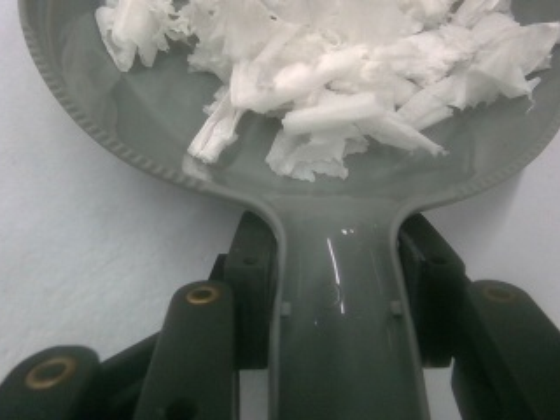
From the camera, how far is the point at (x=147, y=349)? [cm] Just the number.
Answer: 6.4
what depth is the point at (x=326, y=391) at
[cm] Just the number.
Answer: 6.5
Next, the distance between the point at (x=380, y=293) and the point at (x=326, y=391). [cm] Just the number.
Answer: 2.1
Checking: how far is the point at (x=217, y=384) from the point at (x=147, y=349)? [cm] Just the number.
Answer: 1.9
For this photo, is the point at (x=380, y=293) or the point at (x=121, y=235) closer to the camera?
Answer: point at (x=380, y=293)
Looking at this photo, would you say the point at (x=217, y=384) is nearer to the camera than the point at (x=354, y=32)? (Y/N)
Answer: Y.
